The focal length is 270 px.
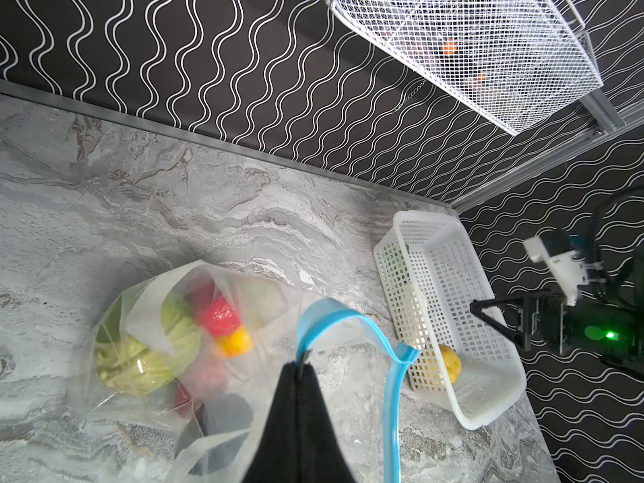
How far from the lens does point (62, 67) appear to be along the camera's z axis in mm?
332

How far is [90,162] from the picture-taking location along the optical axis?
339 millimetres

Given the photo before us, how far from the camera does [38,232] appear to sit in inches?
11.25

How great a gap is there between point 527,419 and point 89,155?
3.424ft

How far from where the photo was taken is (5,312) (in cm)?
25.2

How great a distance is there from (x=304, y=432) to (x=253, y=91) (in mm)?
475

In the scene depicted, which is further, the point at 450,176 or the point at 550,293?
the point at 450,176

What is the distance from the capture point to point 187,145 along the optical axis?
434 mm

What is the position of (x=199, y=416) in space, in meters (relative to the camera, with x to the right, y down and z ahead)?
(-0.137, 0.180, 0.299)

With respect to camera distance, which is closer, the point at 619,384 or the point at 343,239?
the point at 343,239

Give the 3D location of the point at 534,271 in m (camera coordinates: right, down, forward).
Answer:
(0.592, 0.077, 0.816)

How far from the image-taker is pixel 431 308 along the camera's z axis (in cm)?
65.9

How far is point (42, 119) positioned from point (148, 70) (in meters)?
0.151

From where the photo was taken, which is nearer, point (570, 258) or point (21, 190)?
point (21, 190)

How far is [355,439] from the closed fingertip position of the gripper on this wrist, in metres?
0.421

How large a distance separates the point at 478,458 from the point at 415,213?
0.467m

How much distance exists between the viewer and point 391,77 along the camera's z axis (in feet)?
1.557

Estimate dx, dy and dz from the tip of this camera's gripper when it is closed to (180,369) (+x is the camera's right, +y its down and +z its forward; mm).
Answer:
(-139, 77, 178)

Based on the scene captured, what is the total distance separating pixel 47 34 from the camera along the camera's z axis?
0.296 meters

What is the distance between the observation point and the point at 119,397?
0.285 metres

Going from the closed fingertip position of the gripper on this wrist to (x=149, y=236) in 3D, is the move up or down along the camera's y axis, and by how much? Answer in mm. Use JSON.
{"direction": "up", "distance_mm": 53}

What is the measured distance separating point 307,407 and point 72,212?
39.5cm

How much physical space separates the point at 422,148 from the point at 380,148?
115 mm

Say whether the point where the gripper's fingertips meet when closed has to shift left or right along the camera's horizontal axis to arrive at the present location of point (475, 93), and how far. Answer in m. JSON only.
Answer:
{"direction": "right", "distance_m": 0.204}

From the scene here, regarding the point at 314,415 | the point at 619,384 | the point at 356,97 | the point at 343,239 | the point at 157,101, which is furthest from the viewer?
the point at 619,384

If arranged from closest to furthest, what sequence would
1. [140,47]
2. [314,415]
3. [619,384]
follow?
1. [314,415]
2. [140,47]
3. [619,384]

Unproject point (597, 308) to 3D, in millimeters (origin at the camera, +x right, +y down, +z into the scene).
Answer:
(330, 74, 358)
